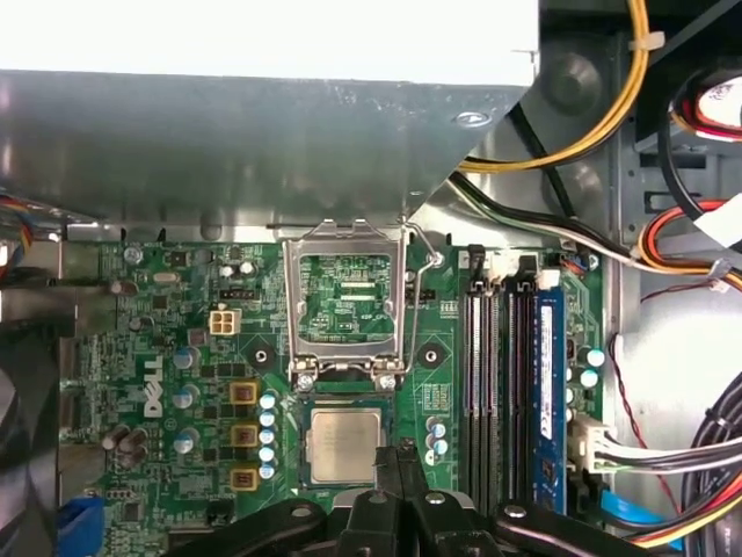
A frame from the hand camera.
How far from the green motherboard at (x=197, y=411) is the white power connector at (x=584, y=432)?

16.6 centimeters

